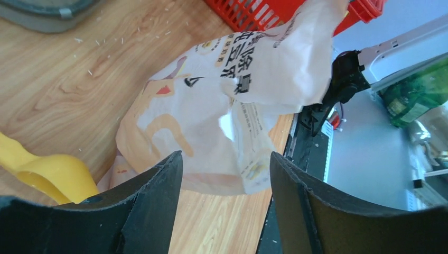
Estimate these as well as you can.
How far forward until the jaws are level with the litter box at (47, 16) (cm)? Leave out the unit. 19.9
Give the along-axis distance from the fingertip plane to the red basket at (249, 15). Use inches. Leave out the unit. 16.3
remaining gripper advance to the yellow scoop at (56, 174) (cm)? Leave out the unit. 2.9
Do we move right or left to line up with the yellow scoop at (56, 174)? left
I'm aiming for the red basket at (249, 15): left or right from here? right
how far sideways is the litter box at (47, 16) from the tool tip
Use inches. left 8.7
